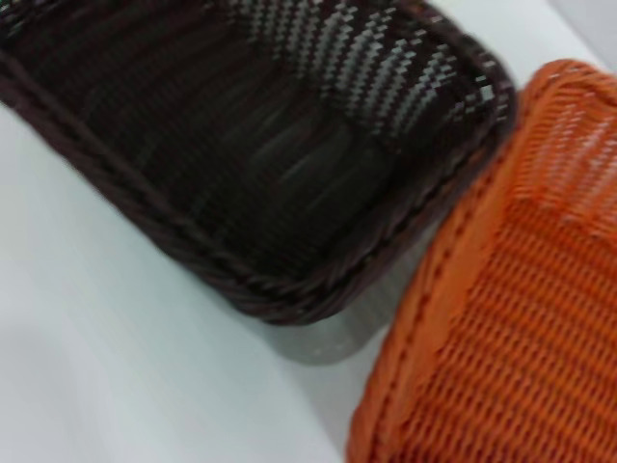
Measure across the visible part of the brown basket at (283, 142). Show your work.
Actual size ~ 19.3 cm
Opposite edges: (70, 162), (486, 162)
Size in pixels = 486 - 70 = 416 px
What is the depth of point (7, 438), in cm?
26.6
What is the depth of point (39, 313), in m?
0.294
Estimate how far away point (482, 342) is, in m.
0.330
